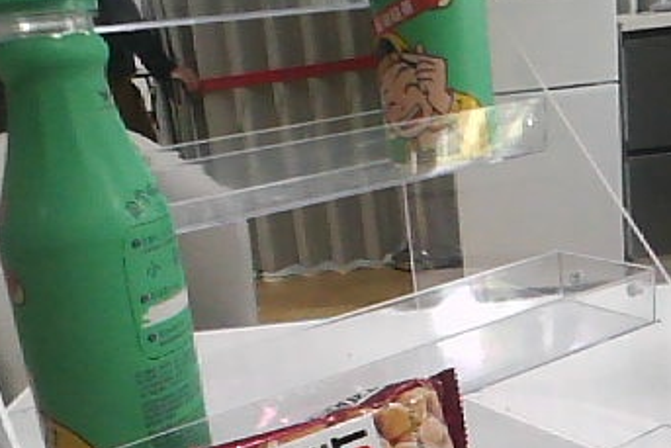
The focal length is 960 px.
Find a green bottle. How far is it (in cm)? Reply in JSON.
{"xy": [85, 231], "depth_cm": 34.7}
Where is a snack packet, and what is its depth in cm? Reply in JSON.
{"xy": [398, 431], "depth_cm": 38.8}
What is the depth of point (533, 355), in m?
0.485
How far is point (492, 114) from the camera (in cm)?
53.9
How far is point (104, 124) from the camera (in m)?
0.356
